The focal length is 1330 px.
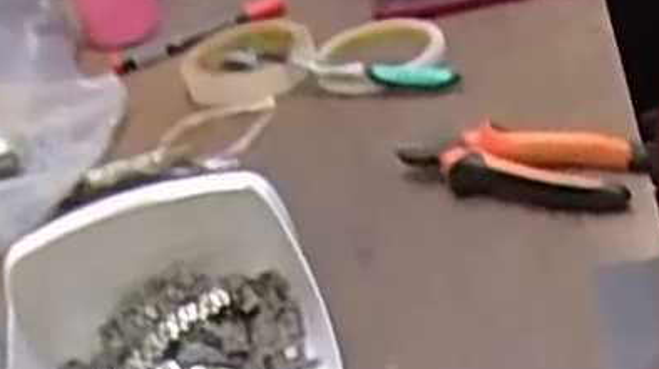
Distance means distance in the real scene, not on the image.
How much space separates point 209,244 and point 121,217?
0.059 metres

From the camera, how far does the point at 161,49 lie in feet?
3.596

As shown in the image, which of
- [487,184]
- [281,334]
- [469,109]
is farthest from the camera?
[469,109]

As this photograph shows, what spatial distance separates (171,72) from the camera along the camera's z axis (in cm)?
104.4

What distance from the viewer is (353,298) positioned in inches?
27.72

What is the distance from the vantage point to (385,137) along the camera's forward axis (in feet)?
2.786

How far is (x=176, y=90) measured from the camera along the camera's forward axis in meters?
1.063

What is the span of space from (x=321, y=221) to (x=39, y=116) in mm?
278

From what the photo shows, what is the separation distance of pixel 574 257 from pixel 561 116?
0.175 m

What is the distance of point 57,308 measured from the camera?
694mm

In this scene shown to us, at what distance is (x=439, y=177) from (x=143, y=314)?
20.5cm

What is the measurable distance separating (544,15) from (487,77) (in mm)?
89

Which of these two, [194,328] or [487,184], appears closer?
[194,328]

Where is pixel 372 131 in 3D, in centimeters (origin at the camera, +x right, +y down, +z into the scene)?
(2.8, -3.5, 86.6)

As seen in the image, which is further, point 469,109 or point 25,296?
point 469,109

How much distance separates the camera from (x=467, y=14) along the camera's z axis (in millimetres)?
966

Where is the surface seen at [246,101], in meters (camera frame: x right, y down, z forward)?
(-0.058, -0.059, 0.952)

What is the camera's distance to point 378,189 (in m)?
0.793

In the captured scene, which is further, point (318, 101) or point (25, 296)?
point (318, 101)

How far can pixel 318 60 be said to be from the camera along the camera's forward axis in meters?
0.954

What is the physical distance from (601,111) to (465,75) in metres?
0.113

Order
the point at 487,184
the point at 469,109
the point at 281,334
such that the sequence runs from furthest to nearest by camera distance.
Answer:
1. the point at 469,109
2. the point at 487,184
3. the point at 281,334

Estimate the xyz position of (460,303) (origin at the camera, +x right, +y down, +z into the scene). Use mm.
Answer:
(68, 61, 684)
